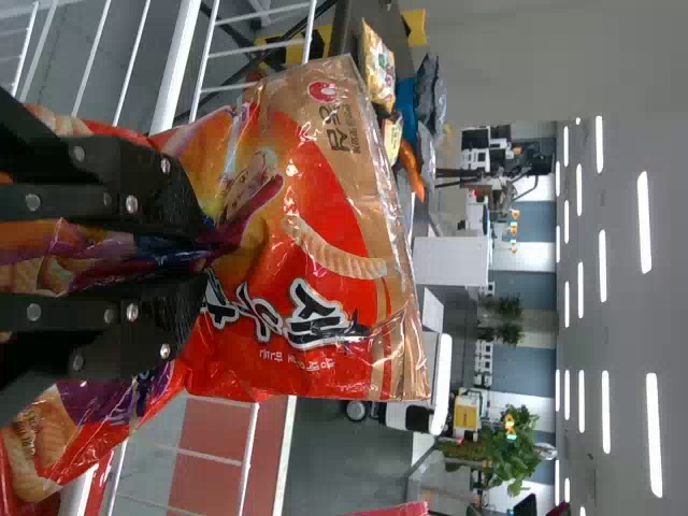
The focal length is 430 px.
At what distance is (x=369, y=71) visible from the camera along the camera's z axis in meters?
1.056

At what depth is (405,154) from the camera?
1.361 m

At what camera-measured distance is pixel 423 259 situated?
15.826ft

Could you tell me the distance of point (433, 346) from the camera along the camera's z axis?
3000 millimetres

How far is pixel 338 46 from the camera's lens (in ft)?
3.194

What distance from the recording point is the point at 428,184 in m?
1.485

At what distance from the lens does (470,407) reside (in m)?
5.787

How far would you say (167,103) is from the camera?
275mm

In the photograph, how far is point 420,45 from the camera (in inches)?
69.52
